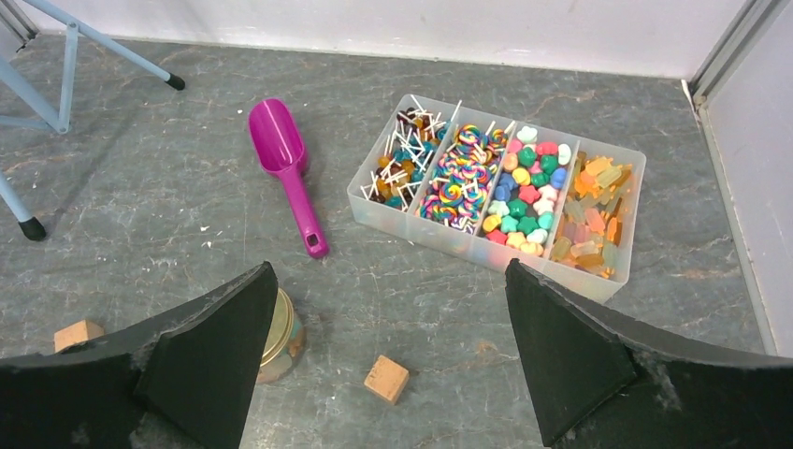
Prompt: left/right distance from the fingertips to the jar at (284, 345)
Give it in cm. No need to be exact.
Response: 10 cm left.

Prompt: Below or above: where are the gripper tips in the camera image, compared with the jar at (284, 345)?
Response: Above.

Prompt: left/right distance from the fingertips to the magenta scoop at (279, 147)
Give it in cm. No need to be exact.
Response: 14 cm left.

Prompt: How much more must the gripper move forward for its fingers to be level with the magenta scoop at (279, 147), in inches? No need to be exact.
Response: 12 in.

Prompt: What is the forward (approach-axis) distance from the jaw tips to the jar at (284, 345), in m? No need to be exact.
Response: 0.06 m.

